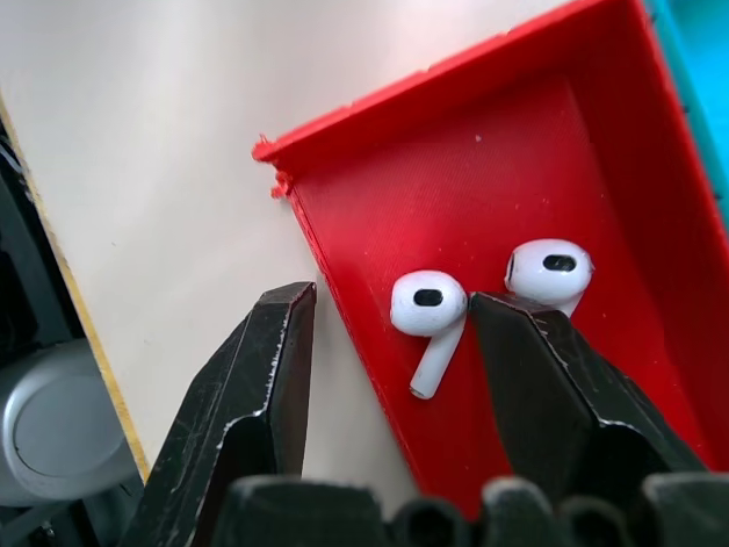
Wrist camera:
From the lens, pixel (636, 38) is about 2.9 in away.
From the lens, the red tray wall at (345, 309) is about 4.2 in away.
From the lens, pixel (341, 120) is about 3.1 in away.
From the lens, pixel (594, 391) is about 2.5 in away.
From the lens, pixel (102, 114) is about 4.5 in away.
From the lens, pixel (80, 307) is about 4.7 in away.
